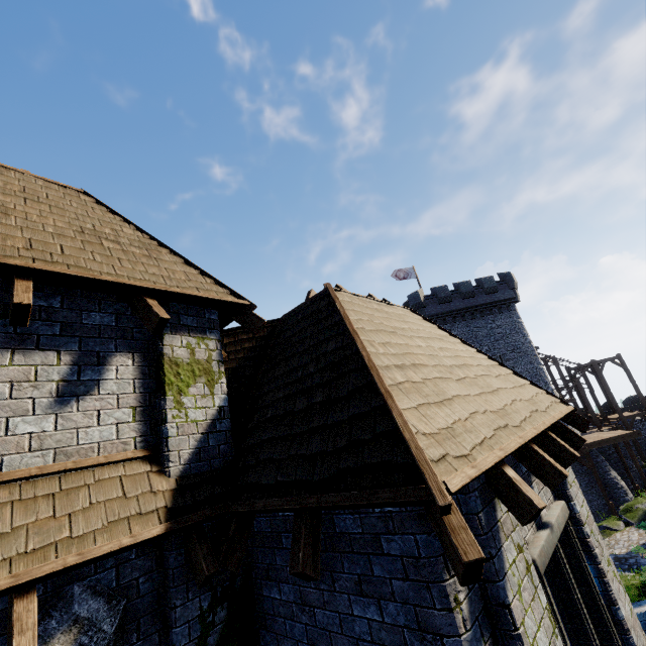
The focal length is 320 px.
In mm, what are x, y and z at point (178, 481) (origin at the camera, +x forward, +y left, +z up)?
(4090, 1834, -2013)

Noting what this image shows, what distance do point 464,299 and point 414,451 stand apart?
34.0 meters

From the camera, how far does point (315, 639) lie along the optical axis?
362 cm

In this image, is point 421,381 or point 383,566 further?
point 421,381

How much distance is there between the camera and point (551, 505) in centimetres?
538

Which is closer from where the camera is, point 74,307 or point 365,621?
point 365,621

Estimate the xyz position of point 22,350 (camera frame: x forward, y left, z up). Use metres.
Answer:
(3.72, 3.46, -0.32)

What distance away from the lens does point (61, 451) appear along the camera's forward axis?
3619mm

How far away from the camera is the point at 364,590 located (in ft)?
10.7

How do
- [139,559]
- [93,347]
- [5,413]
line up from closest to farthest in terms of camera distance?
[5,413] < [139,559] < [93,347]

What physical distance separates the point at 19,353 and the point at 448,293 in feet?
111

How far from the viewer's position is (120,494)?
12.0ft

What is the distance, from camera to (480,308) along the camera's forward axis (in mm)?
33219

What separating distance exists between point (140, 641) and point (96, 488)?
5.54 ft

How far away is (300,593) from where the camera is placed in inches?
151

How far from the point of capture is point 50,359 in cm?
388

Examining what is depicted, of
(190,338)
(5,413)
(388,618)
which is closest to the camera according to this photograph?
(388,618)

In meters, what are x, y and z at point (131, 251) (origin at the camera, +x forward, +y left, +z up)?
(5.30, 3.14, 1.17)

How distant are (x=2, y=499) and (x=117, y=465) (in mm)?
1002

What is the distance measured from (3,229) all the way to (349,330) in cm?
456

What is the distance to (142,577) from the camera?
369cm

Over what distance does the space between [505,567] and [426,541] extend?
0.94 metres

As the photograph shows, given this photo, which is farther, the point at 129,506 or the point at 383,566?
the point at 129,506
